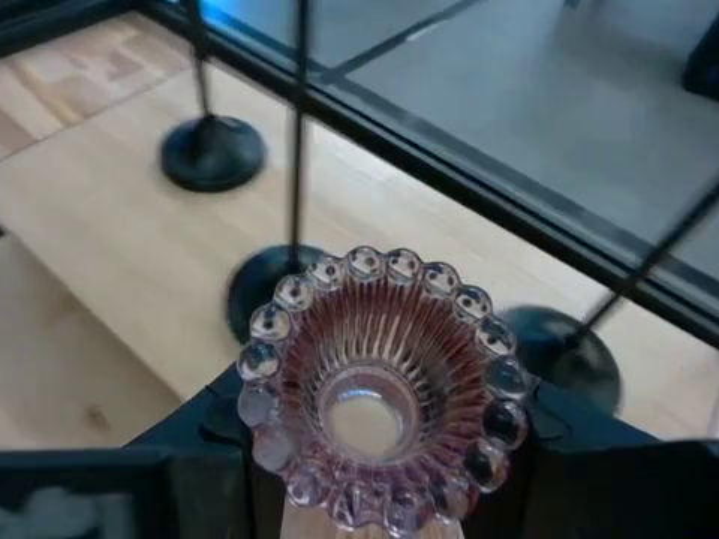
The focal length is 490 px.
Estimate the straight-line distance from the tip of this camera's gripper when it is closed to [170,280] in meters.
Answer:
0.176

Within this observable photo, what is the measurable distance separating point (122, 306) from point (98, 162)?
0.117 m

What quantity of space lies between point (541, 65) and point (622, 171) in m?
0.691

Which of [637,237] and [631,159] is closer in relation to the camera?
[637,237]

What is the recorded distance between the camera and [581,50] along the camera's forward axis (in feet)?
7.592

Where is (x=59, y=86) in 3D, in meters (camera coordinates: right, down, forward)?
(-0.272, -0.166, 0.417)

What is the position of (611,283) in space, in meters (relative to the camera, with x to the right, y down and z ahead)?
(0.165, 0.009, 0.333)

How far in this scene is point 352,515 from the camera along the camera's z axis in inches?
2.43

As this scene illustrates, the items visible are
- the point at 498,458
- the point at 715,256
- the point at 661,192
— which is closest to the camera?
the point at 498,458

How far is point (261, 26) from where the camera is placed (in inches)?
88.17

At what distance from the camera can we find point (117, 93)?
0.418 m

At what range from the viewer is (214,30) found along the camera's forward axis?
0.467 metres

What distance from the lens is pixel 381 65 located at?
2089 mm

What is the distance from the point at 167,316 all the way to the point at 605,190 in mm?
1788

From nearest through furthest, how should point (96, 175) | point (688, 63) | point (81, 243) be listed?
1. point (81, 243)
2. point (96, 175)
3. point (688, 63)

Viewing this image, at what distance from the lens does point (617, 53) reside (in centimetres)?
232.8

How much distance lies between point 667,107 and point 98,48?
2.270 meters

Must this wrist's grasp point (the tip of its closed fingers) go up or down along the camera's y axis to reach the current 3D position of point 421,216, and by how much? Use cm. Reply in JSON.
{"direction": "up", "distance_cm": 5.0}

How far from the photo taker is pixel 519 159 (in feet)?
5.869

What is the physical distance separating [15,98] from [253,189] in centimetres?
27.7

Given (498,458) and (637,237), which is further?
(637,237)

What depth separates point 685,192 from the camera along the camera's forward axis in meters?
1.767

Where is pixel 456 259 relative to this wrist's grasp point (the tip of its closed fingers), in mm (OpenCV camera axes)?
(52, -24, 172)

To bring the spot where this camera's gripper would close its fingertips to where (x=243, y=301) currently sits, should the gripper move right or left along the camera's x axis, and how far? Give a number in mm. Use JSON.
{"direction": "left", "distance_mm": 60}

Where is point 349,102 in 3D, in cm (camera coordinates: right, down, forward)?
(-0.9, -14.4, 42.1)

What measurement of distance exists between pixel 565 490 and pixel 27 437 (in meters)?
0.271

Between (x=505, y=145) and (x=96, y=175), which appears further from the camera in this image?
(x=505, y=145)
